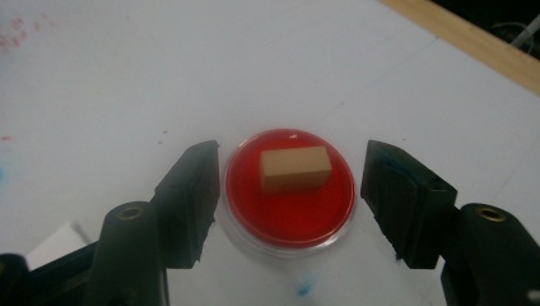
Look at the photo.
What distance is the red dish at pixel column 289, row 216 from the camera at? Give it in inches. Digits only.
6.0
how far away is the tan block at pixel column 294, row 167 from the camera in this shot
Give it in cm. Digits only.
14.0
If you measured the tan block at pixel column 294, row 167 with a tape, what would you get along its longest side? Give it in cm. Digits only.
3.7
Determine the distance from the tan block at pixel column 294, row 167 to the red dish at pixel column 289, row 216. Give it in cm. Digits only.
2.9
